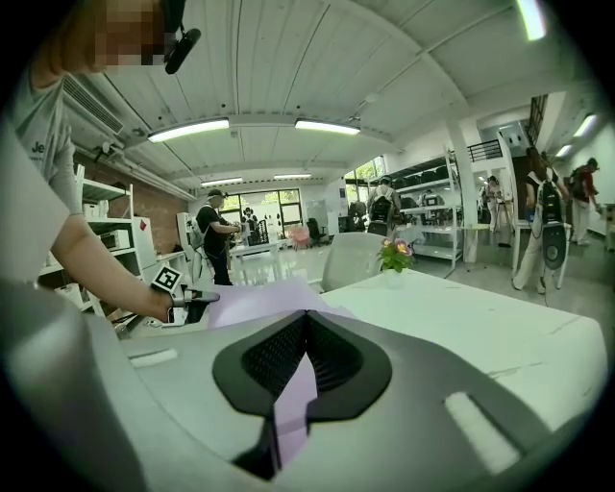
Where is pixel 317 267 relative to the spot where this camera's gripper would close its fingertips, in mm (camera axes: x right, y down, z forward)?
(231, 613, 3180)

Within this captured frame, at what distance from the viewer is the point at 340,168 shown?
4612mm

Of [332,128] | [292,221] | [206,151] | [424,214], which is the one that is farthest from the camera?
[292,221]

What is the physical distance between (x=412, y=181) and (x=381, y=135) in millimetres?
1417

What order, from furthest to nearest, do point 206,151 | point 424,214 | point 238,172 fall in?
point 238,172 → point 424,214 → point 206,151

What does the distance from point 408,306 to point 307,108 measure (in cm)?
292.5

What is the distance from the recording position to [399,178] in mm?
2747

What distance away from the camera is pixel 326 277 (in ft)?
3.099

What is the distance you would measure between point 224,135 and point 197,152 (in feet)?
2.981

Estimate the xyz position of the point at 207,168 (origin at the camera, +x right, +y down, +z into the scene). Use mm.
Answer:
(-2804, -1948, 3350)

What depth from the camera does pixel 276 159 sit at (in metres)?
3.894

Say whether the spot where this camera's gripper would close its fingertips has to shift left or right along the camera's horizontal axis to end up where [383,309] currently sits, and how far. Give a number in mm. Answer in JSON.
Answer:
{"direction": "right", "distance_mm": 198}

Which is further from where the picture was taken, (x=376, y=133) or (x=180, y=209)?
(x=180, y=209)

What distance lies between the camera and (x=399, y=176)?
9.189ft

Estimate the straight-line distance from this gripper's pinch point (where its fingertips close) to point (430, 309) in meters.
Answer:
0.360

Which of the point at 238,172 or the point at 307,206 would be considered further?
the point at 307,206

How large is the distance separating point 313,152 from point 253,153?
1642mm

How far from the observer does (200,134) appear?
2.001 m

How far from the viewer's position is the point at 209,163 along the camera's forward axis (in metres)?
3.222

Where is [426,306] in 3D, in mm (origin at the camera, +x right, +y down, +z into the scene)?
(294, 168, 284)

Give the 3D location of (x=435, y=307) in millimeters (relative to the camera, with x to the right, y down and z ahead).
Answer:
(310, 169, 265)

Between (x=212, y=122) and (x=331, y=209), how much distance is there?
14.773 ft

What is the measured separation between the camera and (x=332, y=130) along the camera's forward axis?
2192 mm

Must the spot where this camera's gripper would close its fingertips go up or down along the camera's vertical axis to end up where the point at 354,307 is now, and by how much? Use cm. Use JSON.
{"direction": "down", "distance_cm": 13.0}

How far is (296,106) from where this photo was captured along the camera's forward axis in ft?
6.224

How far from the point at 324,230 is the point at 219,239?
403.8 centimetres

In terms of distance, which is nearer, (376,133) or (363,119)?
(363,119)
